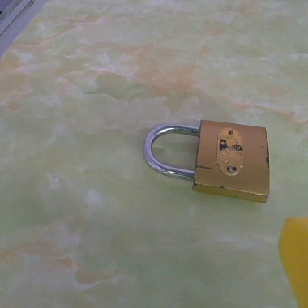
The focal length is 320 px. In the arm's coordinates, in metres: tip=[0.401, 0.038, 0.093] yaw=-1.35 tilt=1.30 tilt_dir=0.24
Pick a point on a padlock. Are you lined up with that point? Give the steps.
Padlock: at (232, 161)
Spot straight below the gripper: (132, 292)
Offset right in the picture ≈ 0.058 m
Offset up in the picture ≈ 0.062 m
Picture right, in the arm's axes = (cos(yaw), sin(yaw)) = (cos(-1.35), sin(-1.35)) = (0.219, -0.976)
Picture up, in the arm's axes = (-sin(yaw), cos(yaw)) = (0.976, 0.219)
Move = offset right · picture right + offset up · picture up = 0.058 · (0.219, -0.976) + 0.062 · (0.976, 0.219) = (0.073, -0.043) m
Target = tip + move = (0.401, 0.038) + (0.073, -0.043) = (0.474, -0.005) m
Distance to move = √(0.073² + (-0.043)²) = 0.085 m
Lined up (within 0.02 m)? 0.085 ≥ 0.02, so no
